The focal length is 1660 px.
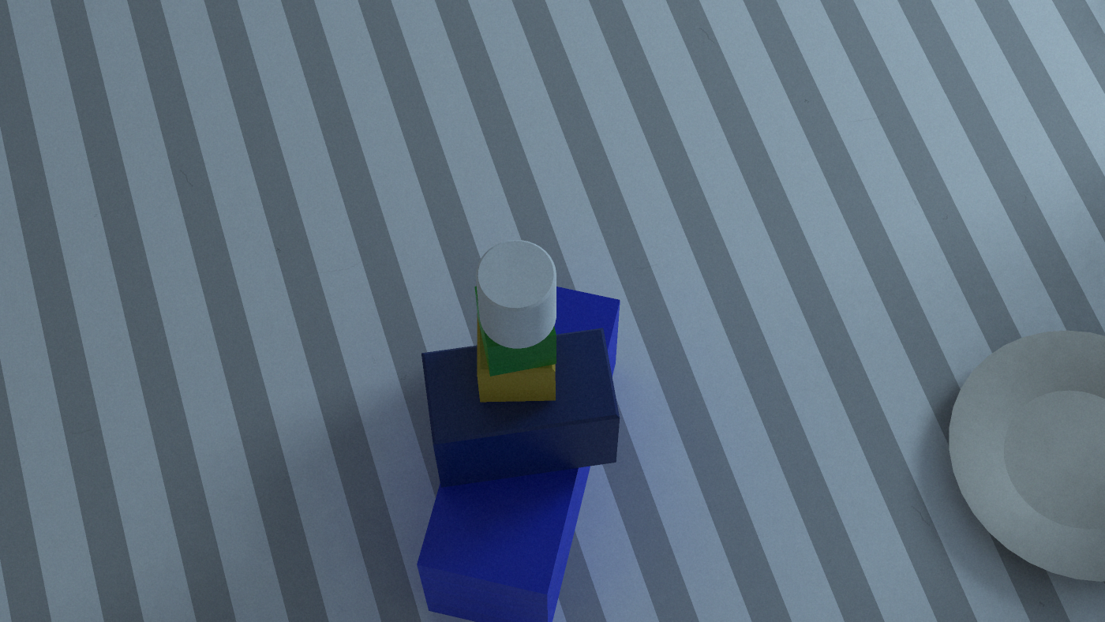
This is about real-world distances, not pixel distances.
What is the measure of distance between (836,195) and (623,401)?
181 millimetres

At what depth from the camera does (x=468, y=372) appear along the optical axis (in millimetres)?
766

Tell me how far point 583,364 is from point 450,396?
0.063 meters

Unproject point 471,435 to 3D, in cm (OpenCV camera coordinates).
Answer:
(-3.7, 5.6, 75.2)

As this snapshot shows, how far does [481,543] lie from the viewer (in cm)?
79.1

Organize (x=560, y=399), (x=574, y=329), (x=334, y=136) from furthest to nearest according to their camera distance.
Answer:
(x=334, y=136) → (x=574, y=329) → (x=560, y=399)

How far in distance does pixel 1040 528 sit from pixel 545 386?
0.971 ft

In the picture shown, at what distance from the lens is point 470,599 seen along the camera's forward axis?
0.819 m

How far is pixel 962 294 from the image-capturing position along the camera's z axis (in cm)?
93.6

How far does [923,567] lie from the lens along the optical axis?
0.866m

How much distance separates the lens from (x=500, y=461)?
78.3cm

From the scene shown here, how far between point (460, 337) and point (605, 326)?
0.378 ft

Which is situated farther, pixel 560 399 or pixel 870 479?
pixel 870 479

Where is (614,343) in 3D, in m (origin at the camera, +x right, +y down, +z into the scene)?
(0.033, 0.017, 0.875)

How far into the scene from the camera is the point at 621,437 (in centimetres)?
89.9

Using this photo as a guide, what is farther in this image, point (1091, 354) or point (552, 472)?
point (1091, 354)

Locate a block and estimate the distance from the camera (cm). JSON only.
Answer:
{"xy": [522, 425], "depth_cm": 75.4}

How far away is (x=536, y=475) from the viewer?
0.806 metres
